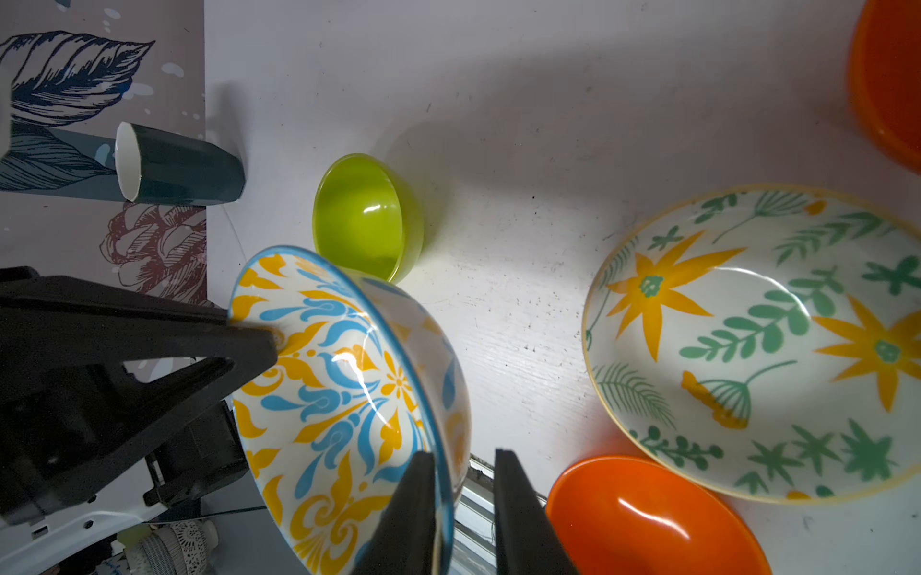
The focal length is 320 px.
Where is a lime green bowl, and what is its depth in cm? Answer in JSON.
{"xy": [366, 206], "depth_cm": 31.0}
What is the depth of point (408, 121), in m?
0.301
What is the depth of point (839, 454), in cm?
12.5
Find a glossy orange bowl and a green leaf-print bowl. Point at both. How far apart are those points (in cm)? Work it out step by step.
Glossy orange bowl: pixel (634, 520), depth ~ 21.9 cm
Green leaf-print bowl: pixel (753, 314), depth ~ 16.3 cm
Gap in the image plane ~ 13.9 cm
Depth gap = 21.9 - 16.3 = 5.6 cm
Total distance = sqrt(gap in the image plane**2 + depth gap**2) = sqrt(13.9**2 + 5.6**2) = 15.0 cm
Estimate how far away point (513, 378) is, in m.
0.272
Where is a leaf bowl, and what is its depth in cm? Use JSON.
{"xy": [360, 398], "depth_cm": 16.2}
